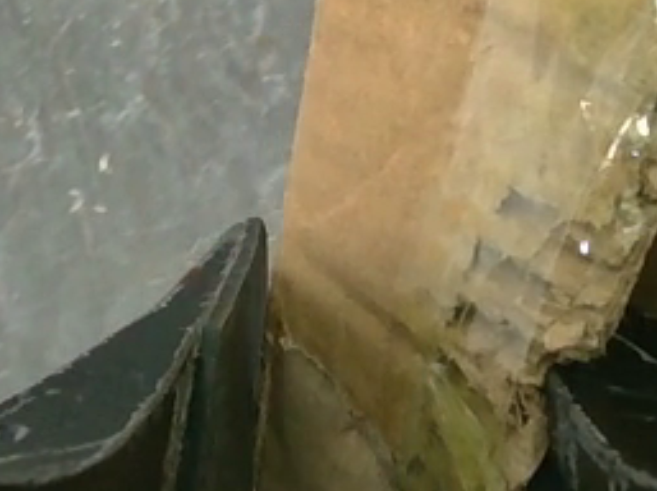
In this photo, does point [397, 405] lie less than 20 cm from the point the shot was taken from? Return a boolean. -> True
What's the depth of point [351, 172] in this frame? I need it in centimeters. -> 11.4 cm.
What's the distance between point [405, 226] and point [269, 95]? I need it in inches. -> 13.8 in.
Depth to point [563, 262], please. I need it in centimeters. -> 9.3 cm.
